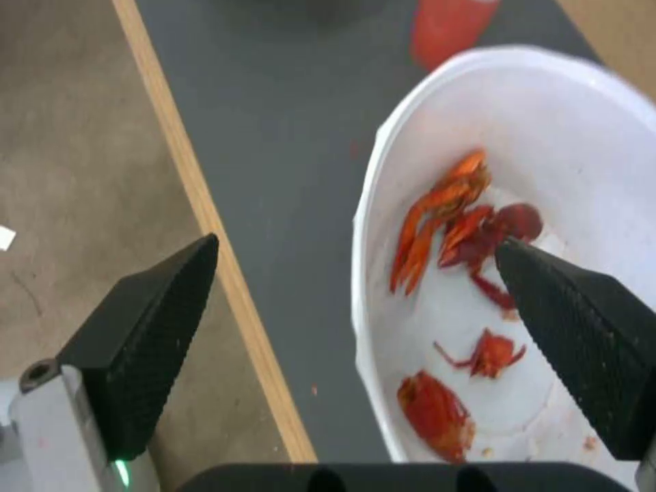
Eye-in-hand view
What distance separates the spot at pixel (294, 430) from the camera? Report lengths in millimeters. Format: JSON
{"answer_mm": 221}

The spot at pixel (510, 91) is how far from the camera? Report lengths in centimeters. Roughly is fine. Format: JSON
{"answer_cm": 22}

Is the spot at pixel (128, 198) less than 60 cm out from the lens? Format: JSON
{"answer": false}

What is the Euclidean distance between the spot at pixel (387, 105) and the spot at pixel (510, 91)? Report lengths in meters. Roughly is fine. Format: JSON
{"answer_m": 0.11}

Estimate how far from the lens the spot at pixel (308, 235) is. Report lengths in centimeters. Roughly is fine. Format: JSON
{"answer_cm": 26}

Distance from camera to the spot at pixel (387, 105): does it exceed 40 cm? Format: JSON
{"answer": false}

